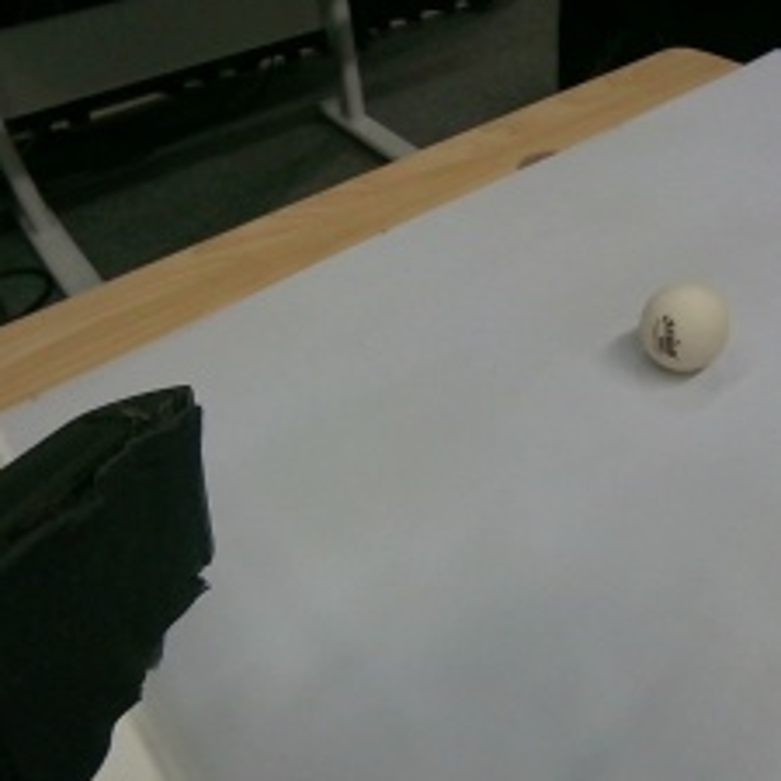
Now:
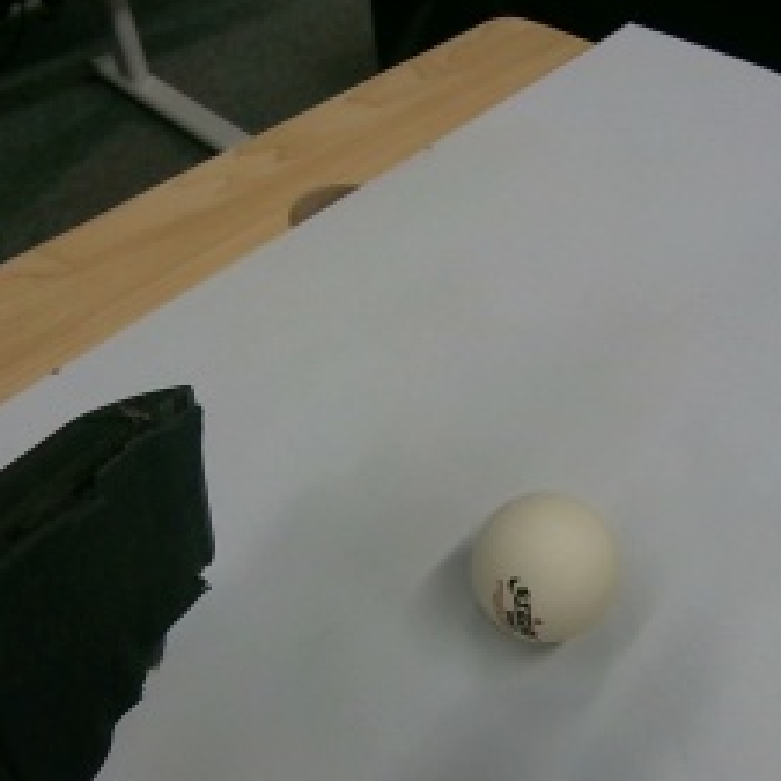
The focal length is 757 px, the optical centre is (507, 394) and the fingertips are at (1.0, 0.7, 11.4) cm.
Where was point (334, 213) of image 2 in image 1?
[549, 163]
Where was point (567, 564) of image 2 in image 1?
[698, 309]
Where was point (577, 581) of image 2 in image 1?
[704, 320]
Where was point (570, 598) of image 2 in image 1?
[699, 330]
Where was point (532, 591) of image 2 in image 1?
[676, 322]
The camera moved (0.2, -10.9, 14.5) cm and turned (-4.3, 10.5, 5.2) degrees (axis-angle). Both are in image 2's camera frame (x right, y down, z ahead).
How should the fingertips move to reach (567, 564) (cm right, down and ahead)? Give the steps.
In image 1: (698, 309)
Lens distortion: small
Without the rotation = (698, 309) rotated by (4.3, -10.5, -5.2) degrees = (546, 243)
Shift in y = 243 − 564 = -321 px
Pixels from centre = 243 − 394 = -151 px
Depth = (focal length × move down − pixels from centre × move ahead) ÷ shift = (757 × (-10.9) − (-151) × 14.5) ÷ (-321) = (-8251.3 − (-2189.5)) ÷ (-321) = -6061.8 ÷ (-321) = 18.9 cm
Right of the camera = (x − centre x) × depth ÷ focal length = (567 − 507) × 18.9 ÷ 757 = 1.5 cm
Down from the camera = (y − centre y) × depth ÷ focal length = (564 − 394) × 18.9 ÷ 757 = 4.2 cm
Offset = (right, down, depth) − fingertips = (1.5, 4.2, 18.9) − (1.0, 0.7, 11.4) = (0.5, 3.5, 7.5) cm
Between the fingers? no
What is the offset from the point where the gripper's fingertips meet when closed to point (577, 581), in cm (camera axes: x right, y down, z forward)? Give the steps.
In image 1: (704, 320)
Lens distortion: small
Without the rotation = (704, 320) rotated by (4.3, -10.5, -5.2) degrees = (553, 254)
Shift in y = 254 − 581 = -327 px
Pixels from centre = 254 − 394 = -140 px
Depth = (focal length × move down − pixels from centre × move ahead) ÷ shift = (757 × (-10.9) − (-140) × 14.5) ÷ (-327) = (-8251.3 − (-2030)) ÷ (-327) = -6221.3 ÷ (-327) = 19.0 cm
Right of the camera = (x − centre x) × depth ÷ focal length = (577 − 507) × 19.0 ÷ 757 = 1.8 cm
Down from the camera = (y − centre y) × depth ÷ focal length = (581 − 394) × 19.0 ÷ 757 = 4.7 cm
Offset = (right, down, depth) − fingertips = (1.8, 4.7, 19.0) − (1.0, 0.7, 11.4) = (0.8, 4.0, 7.6) cm
Between the fingers? no
